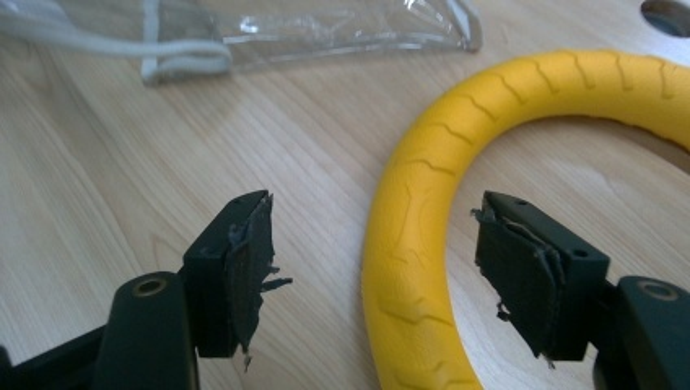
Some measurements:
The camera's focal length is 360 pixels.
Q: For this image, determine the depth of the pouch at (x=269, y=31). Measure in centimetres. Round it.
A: 27 cm.
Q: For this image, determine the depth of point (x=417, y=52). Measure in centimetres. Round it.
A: 27 cm.
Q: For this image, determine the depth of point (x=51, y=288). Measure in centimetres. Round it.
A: 19 cm.
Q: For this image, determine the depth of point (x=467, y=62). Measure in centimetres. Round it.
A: 26 cm.
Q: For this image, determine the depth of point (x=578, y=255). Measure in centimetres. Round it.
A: 7 cm.
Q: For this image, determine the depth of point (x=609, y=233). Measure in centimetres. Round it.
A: 21 cm.
